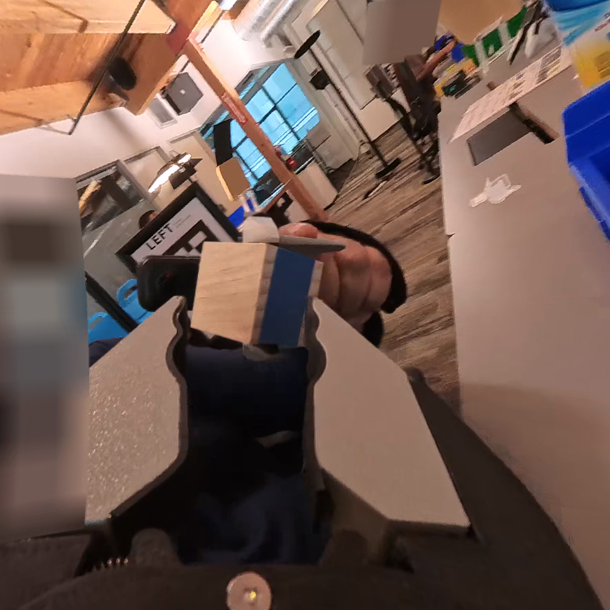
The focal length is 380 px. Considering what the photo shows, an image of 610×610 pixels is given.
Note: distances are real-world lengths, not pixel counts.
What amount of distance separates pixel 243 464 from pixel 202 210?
0.625 meters

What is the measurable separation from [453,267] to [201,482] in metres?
0.407

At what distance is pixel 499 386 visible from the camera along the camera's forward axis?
0.324 meters

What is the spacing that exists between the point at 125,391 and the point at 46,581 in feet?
0.134

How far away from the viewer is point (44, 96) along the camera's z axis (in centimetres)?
409.7

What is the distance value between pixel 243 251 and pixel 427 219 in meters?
3.114

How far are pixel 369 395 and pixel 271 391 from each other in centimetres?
38.7

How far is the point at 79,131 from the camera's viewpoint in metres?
4.387

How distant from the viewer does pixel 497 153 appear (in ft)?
2.633

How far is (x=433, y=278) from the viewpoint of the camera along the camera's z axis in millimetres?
2273

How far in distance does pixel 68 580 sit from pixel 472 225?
640 millimetres

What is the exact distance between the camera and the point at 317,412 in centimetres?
8.3

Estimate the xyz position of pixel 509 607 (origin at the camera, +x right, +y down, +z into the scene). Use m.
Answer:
(0.028, 0.042, 0.054)

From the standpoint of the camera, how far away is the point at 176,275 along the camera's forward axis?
11.51 inches

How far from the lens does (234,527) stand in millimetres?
329

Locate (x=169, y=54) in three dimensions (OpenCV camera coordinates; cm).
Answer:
(-176.2, -312.4, 487.0)

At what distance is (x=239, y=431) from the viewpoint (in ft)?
1.419

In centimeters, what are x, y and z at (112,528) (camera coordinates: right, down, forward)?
(-3.2, 3.7, 5.5)
